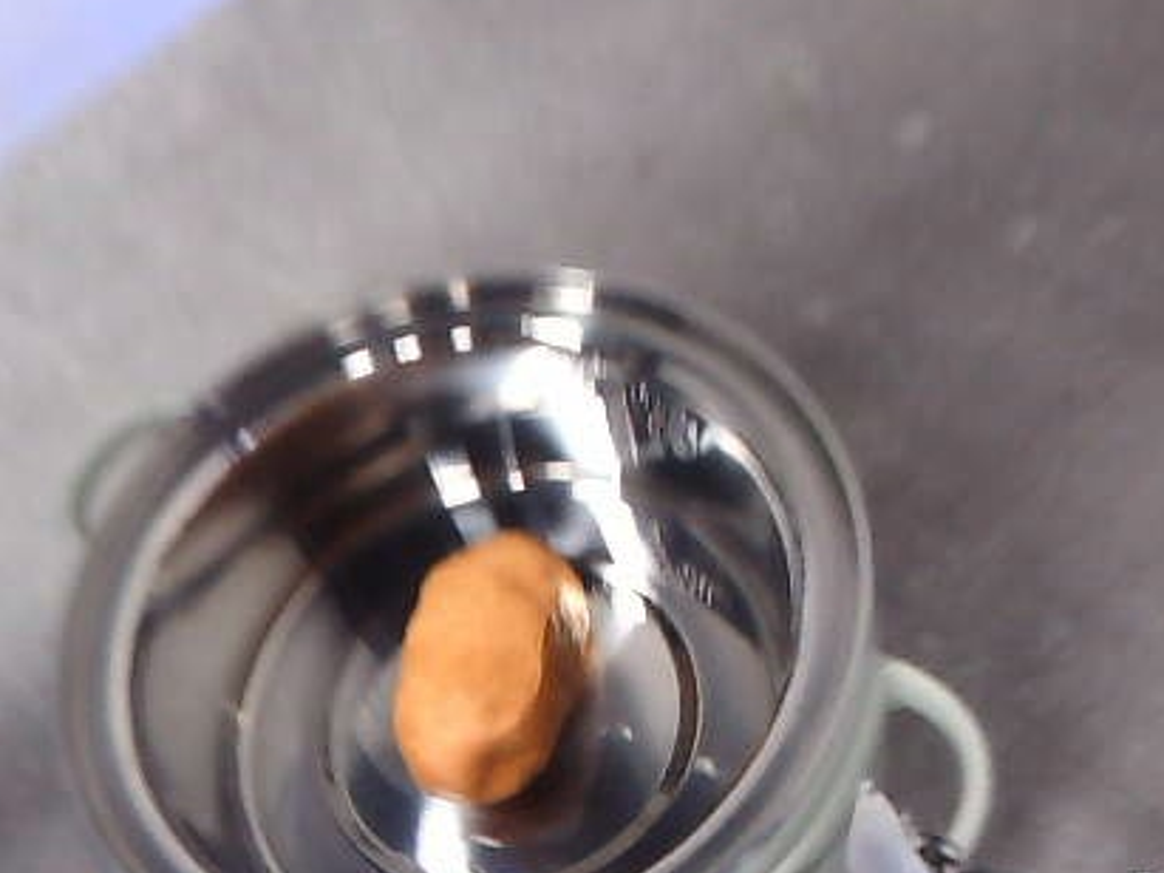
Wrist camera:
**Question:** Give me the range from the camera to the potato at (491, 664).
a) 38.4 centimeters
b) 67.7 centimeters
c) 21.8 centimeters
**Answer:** a

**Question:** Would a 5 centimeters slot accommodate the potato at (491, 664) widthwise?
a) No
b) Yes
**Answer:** a

